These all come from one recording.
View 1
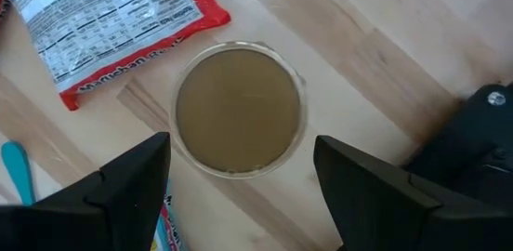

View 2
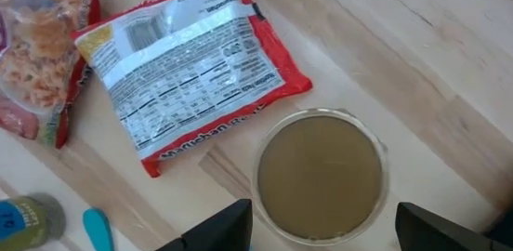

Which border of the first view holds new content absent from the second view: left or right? Right.
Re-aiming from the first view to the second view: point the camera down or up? Up.
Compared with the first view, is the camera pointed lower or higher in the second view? Higher.
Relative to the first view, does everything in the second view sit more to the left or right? Right.
